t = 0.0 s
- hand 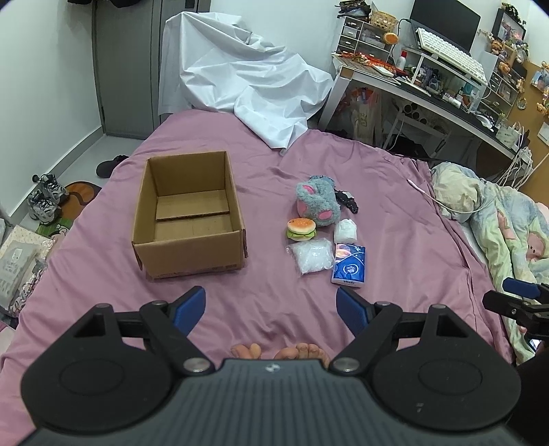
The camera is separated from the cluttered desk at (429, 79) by 83 cm.
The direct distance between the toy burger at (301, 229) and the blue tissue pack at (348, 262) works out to 10 cm.
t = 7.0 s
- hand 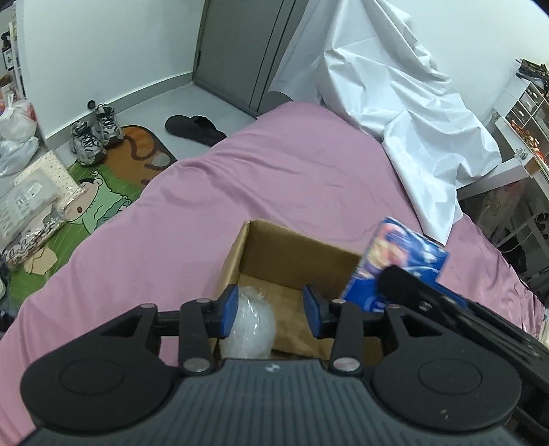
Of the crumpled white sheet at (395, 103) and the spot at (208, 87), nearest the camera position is the crumpled white sheet at (395, 103).
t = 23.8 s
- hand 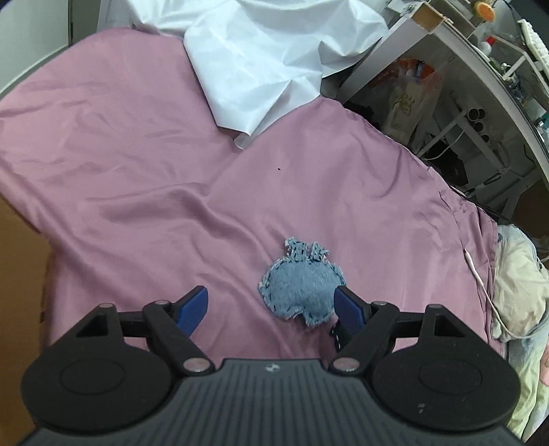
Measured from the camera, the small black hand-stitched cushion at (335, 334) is 19 cm away.
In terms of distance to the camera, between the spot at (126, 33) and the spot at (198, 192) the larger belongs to the spot at (126, 33).
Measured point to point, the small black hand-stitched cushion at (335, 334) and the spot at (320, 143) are 21 cm apart.
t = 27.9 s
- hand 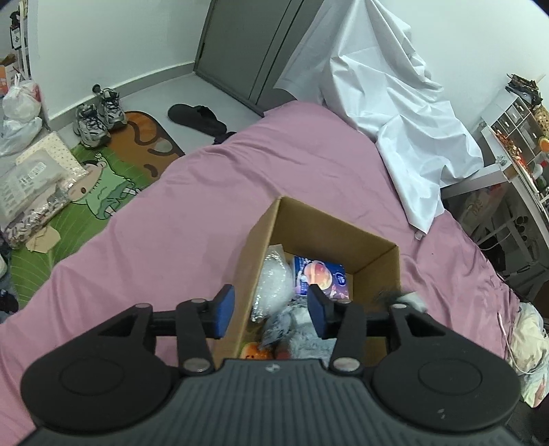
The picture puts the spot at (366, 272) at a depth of 32 cm.
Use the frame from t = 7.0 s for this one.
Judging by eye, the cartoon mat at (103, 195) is 76 cm from the camera.
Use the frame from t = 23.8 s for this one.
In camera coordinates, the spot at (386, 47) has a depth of 33 cm.
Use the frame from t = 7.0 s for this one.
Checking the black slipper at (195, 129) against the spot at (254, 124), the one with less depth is the spot at (254, 124).
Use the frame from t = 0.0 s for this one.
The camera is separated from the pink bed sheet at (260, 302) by 37 cm.
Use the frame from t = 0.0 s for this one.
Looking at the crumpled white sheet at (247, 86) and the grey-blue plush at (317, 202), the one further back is the crumpled white sheet.
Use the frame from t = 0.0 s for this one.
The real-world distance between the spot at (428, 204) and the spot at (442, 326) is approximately 67 cm.
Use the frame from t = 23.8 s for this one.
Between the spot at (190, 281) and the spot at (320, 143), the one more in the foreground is the spot at (190, 281).
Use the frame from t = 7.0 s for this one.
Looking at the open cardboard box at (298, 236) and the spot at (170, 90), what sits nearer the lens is the open cardboard box at (298, 236).
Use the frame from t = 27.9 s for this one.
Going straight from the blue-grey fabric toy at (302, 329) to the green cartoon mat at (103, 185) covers 87 cm.
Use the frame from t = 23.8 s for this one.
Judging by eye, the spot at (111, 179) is 19 cm from the camera.
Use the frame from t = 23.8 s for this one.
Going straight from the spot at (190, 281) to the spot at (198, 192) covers 7 cm.
